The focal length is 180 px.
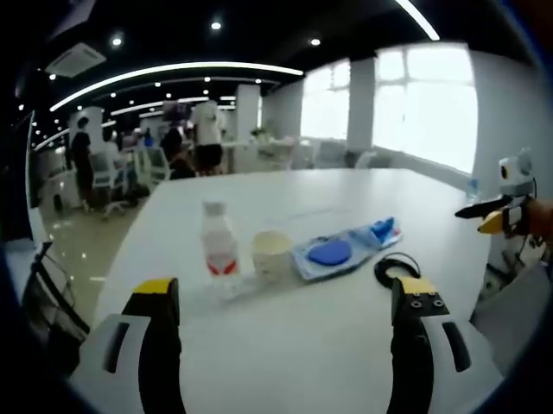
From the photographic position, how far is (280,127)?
5.359 m

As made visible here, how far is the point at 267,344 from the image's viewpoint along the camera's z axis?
19.9 cm

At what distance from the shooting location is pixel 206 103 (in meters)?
2.130

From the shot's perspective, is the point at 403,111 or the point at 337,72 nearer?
the point at 403,111

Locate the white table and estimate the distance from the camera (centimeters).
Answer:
[346,194], 81.1 centimeters

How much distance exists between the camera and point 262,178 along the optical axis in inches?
39.16

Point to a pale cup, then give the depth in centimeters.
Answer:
(272, 252), 30.9 centimeters

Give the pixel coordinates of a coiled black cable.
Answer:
(395, 265)

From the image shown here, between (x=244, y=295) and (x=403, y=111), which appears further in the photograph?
(x=403, y=111)

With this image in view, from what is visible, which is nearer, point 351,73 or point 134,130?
point 134,130

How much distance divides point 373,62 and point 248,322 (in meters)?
3.509

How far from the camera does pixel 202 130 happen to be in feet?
7.273

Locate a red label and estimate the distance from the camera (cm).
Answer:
(225,270), 26.1 cm

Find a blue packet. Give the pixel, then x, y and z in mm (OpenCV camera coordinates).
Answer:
[381,230], at (271, 80, 456)

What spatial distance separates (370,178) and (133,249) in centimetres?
131.3

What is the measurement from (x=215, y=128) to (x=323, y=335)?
8.644ft

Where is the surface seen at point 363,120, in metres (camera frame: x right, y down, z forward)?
(1.345, -1.390, 2.686)

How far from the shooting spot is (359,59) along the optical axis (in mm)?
2355

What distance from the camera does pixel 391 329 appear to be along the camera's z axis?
0.205 metres

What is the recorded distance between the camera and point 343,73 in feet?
9.283

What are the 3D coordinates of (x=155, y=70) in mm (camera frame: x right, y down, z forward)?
(-2664, -2748, 2340)

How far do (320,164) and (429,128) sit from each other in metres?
1.675
